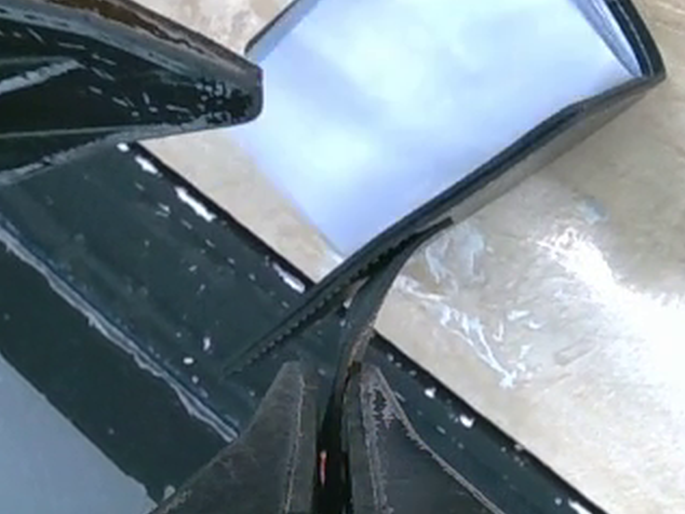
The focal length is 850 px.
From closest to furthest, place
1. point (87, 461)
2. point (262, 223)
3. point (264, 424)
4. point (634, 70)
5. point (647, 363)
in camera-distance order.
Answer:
1. point (264, 424)
2. point (634, 70)
3. point (647, 363)
4. point (262, 223)
5. point (87, 461)

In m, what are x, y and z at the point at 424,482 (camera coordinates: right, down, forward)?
(0.009, 0.024, 0.090)

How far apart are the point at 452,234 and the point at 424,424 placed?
0.061m

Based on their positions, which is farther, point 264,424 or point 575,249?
point 575,249

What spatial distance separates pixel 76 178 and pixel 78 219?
1.5 centimetres

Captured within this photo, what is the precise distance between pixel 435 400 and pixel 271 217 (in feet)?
0.261

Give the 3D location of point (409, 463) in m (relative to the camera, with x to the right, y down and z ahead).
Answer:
(0.008, 0.023, 0.096)

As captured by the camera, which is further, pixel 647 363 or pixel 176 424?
pixel 176 424

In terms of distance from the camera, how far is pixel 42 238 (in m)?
0.324

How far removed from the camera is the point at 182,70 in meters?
0.147

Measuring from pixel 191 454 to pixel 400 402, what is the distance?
87 mm

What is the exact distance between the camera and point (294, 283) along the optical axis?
0.277 metres

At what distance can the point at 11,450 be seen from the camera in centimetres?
35.2

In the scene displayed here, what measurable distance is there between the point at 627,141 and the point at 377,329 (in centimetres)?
9.5

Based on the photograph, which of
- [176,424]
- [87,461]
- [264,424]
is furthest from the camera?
[87,461]

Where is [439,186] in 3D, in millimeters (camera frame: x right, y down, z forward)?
(27, -19, 237)

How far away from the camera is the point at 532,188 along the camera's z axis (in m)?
0.238

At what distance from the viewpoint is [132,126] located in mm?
157

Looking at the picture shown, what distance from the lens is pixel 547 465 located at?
0.828ft

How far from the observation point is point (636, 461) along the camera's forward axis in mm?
240

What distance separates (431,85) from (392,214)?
3.9 centimetres

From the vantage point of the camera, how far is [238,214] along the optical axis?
0.285 meters

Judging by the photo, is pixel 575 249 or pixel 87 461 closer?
pixel 575 249
